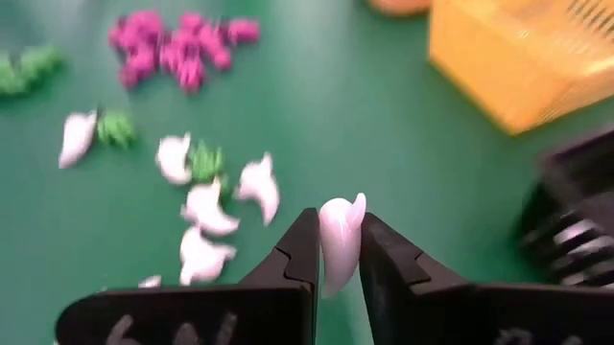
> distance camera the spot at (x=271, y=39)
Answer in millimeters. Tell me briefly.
The estimated depth of the spot at (x=271, y=39) from the camera is 251 mm.
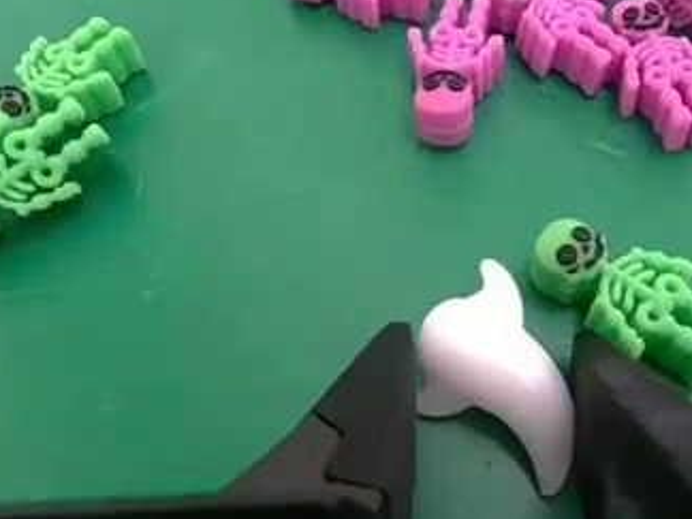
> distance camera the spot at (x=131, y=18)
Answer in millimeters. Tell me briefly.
The estimated depth of the spot at (x=131, y=18) from the camera is 167 mm.
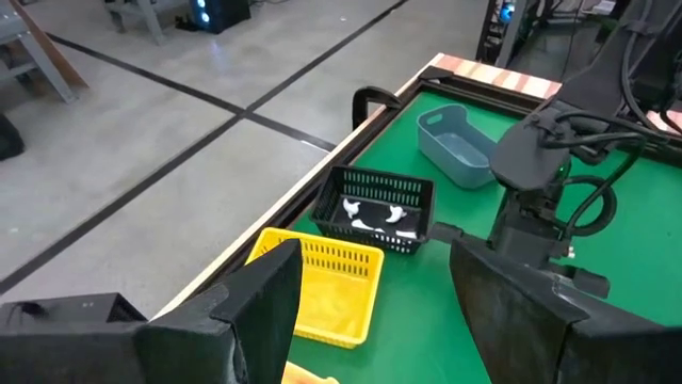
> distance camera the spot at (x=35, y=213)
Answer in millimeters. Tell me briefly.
The estimated depth of the spot at (x=35, y=213) from the camera is 1584 mm.
